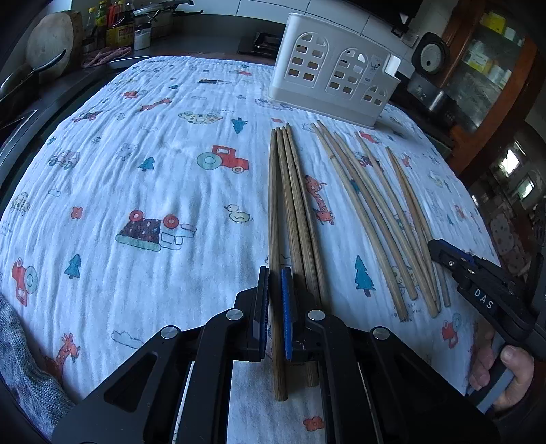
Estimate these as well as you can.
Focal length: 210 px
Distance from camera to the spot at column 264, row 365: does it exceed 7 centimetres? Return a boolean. true
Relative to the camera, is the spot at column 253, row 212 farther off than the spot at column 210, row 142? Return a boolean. false
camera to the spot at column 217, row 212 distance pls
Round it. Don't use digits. fifteen centimetres
